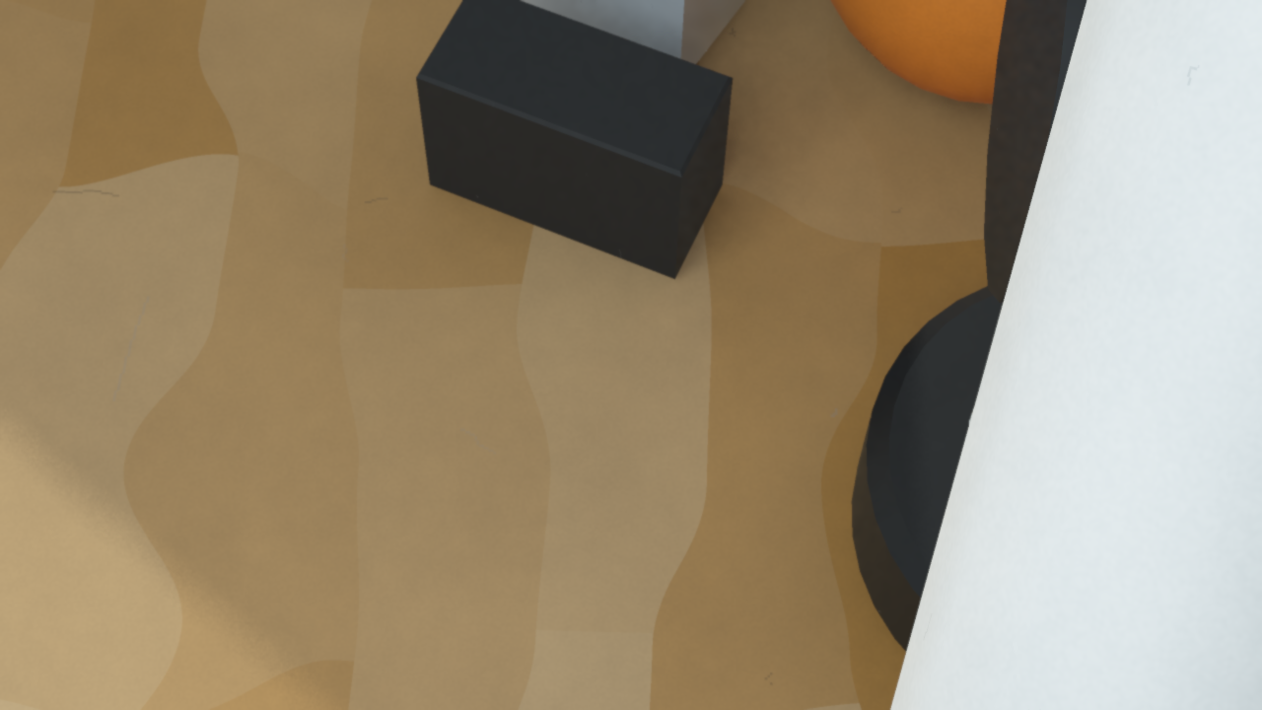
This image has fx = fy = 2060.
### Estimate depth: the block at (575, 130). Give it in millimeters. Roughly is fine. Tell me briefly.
About 430 mm.

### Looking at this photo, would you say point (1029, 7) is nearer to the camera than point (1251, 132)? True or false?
false

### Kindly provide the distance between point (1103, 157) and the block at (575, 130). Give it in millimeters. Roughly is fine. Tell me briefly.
Best guess: 236 mm.

